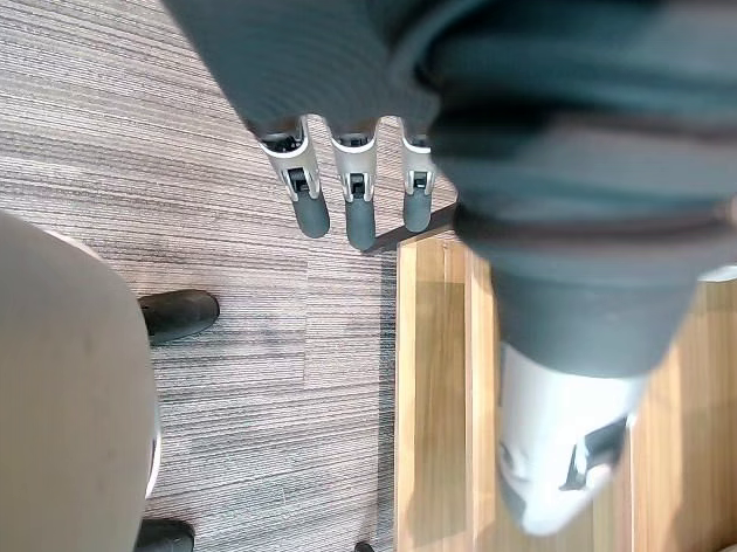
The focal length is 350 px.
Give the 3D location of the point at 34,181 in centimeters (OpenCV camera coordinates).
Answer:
(-40.3, -11.3, 43.8)

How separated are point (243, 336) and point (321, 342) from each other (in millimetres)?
121

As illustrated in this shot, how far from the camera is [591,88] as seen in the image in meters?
0.043

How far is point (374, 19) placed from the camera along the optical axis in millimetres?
55

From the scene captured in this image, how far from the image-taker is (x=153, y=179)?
493mm

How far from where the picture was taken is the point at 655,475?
0.235 meters

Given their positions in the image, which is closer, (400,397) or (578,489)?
(578,489)

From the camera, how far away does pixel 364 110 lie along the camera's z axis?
0.081m

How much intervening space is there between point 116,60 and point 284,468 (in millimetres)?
622

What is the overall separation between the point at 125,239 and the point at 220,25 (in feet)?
1.654

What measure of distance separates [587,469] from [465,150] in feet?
0.222

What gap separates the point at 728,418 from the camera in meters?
0.285

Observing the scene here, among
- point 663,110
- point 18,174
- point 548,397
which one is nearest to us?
point 663,110

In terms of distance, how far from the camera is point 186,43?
0.523 meters

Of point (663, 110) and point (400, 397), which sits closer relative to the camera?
point (663, 110)

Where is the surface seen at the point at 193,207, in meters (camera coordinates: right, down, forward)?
(-0.248, -0.097, 0.512)

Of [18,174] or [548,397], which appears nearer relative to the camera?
[548,397]

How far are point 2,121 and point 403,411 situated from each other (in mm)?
635

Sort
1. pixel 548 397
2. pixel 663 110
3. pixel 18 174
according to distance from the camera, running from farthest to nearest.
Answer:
pixel 18 174
pixel 548 397
pixel 663 110

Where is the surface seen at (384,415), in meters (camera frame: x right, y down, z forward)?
(0.029, 0.251, 0.625)

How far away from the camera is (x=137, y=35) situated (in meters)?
0.495

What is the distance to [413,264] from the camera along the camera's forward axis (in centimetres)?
54.7
